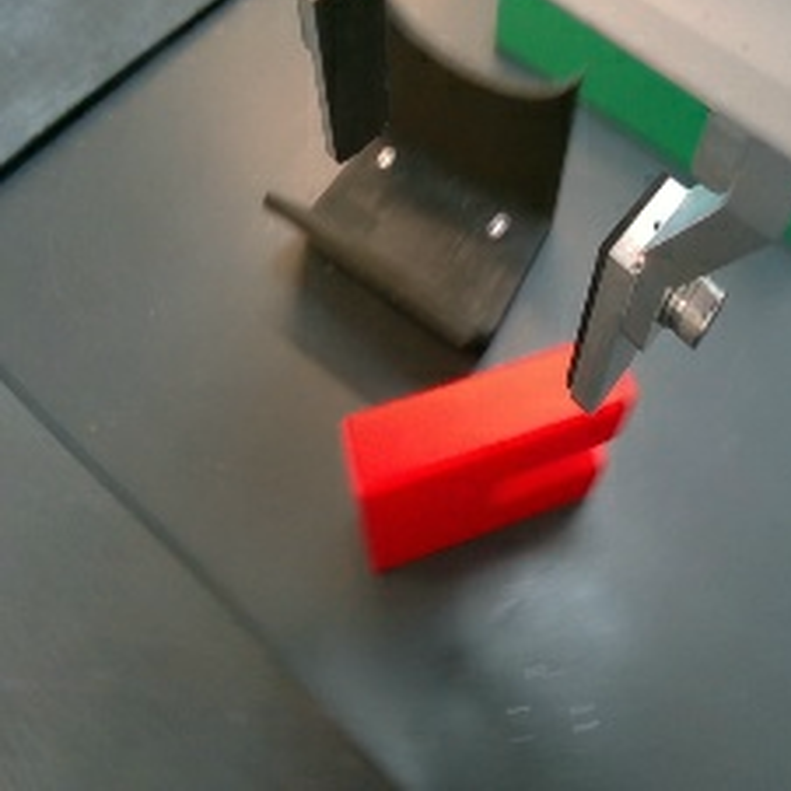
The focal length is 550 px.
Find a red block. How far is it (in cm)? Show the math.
Pixel: (435, 470)
Edges: (353, 496), (633, 405)
Size in pixels = √((633 − 353)² + (496 − 405)²) = 294 px
Physical size ≈ 10.3 cm
Depth = focal length × physical size / size in pixels = 550 × 10.3 / 294 = 19.3 cm
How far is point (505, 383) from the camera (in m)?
0.197
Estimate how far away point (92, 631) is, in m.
0.181
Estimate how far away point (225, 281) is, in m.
0.297
